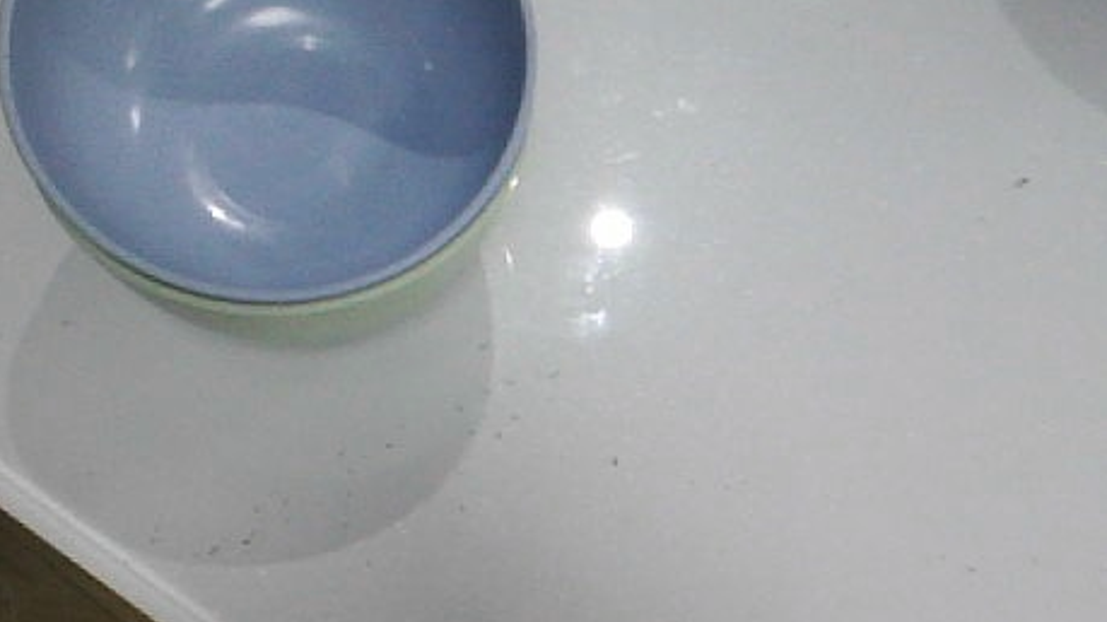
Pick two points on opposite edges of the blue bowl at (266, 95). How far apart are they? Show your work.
Physical span ≈ 13.0 cm
Opposite edges: (3, 103), (526, 103)
Span in pixels = 526 − 3 = 523 px
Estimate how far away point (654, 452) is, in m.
0.349
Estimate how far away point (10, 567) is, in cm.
107.0
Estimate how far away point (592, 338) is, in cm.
36.2
